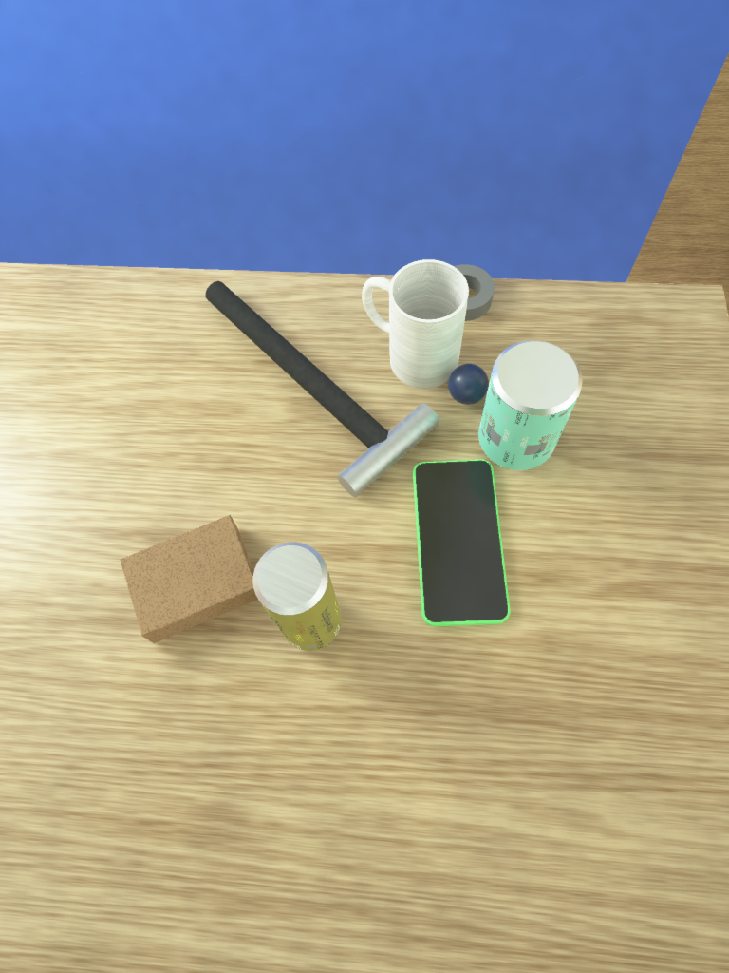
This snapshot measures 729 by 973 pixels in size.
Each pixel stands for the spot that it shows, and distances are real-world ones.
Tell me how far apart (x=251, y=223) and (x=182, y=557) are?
26.22 inches

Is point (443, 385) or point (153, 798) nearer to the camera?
point (153, 798)

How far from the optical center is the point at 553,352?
56.6 centimetres

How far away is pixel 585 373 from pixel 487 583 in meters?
0.25

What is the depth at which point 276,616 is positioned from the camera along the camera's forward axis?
0.47 metres

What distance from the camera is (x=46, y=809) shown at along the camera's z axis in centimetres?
53.7

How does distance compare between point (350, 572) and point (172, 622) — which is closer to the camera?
point (172, 622)

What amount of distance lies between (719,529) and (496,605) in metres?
0.22

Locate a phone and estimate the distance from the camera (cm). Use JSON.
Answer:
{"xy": [459, 543], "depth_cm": 60.6}

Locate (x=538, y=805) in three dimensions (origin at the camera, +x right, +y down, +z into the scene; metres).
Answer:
(0.135, 0.247, 0.523)

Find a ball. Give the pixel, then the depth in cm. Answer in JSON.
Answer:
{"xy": [468, 384], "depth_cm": 64.2}

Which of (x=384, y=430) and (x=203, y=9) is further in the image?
(x=203, y=9)

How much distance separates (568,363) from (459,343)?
0.12 metres

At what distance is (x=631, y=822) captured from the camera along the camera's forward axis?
1.693 ft

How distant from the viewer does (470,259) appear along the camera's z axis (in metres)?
1.09

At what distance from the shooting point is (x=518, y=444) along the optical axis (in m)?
0.59

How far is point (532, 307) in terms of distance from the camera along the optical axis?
722mm

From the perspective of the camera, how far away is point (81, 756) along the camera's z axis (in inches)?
21.75

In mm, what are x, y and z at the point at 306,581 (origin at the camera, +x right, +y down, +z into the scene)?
(-40, 66, 467)
